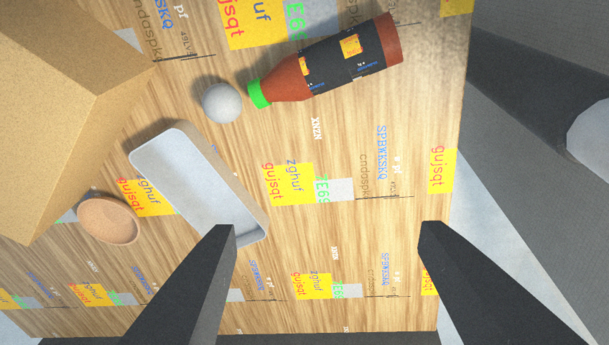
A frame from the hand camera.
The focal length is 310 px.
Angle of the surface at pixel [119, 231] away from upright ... 53 deg
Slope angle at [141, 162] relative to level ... 90 deg
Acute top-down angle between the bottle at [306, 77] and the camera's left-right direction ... 23 deg
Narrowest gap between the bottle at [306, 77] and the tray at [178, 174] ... 93 mm
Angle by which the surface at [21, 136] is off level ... 0 deg
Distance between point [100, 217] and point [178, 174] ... 158 mm
